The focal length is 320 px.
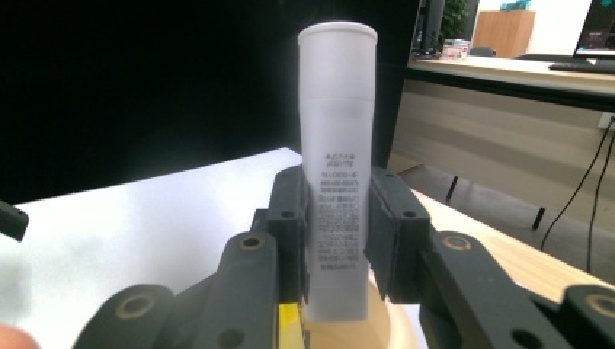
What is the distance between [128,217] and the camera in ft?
1.23

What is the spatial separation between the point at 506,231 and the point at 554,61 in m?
0.85

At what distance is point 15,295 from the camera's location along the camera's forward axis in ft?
0.87

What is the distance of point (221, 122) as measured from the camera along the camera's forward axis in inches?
35.10

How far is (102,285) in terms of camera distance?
276 mm

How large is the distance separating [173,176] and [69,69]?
0.45 meters

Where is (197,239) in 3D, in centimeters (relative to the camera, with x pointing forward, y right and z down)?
(33.6, -11.8, 6.9)

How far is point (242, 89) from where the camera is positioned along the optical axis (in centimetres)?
89.8

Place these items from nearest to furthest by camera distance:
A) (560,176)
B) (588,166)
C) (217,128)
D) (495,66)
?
(217,128) < (588,166) < (560,176) < (495,66)

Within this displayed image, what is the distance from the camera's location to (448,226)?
1.311 feet

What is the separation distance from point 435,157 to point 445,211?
1.18 metres

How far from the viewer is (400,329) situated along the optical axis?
0.12m

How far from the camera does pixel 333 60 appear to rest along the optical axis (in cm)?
7.5

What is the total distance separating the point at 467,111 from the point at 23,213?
144.7cm

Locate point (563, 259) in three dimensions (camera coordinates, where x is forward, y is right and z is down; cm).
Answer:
(126.3, 102.6, 34.1)

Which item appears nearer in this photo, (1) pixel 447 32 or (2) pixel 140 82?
(2) pixel 140 82

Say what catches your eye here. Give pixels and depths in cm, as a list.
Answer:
- tube (336,162): 7.7 cm

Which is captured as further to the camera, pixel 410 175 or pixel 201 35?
pixel 410 175
